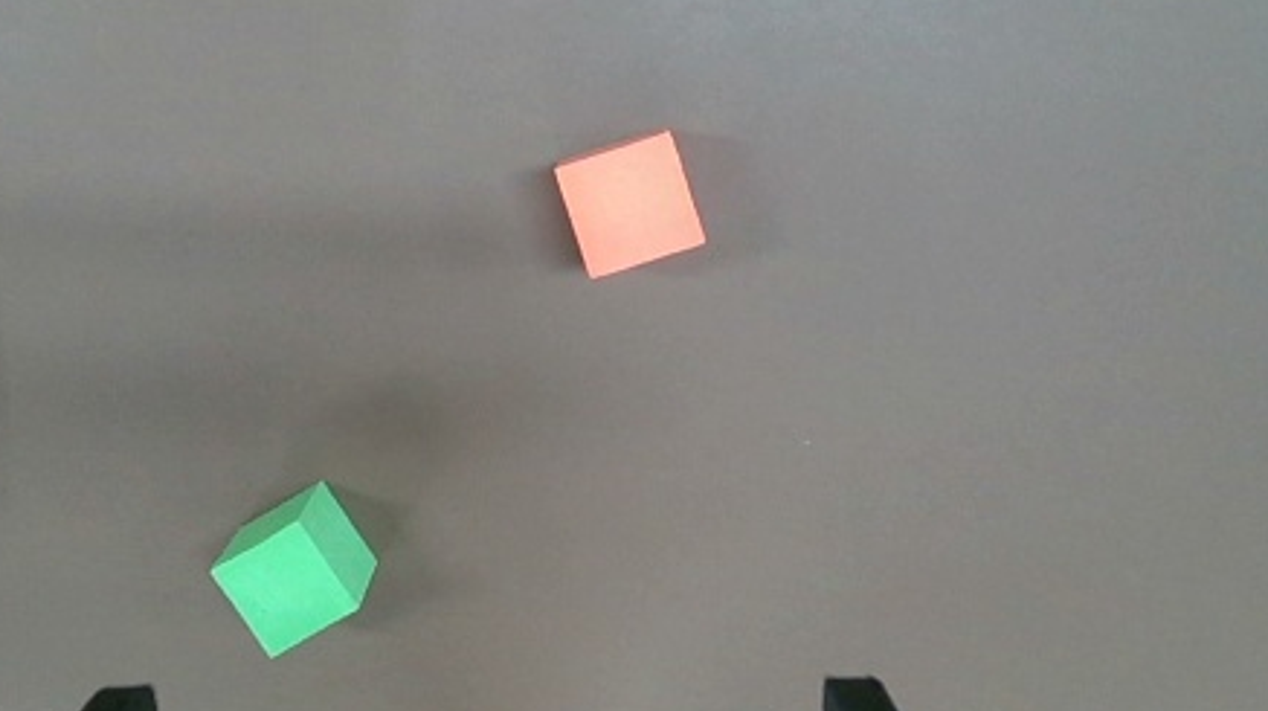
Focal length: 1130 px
Input: Is the width of the orange cube at pixel (628, 198) larger than 3.1 cm?
Output: yes
Input: To reach the green cube at pixel (300, 564) in this image, which way should the orange cube at pixel (628, 198) go vertically?
Output: down
Input: Left or right: which way does the orange cube at pixel (628, 198) travel to reach the green cube at pixel (300, 564) in this shot?
Output: left
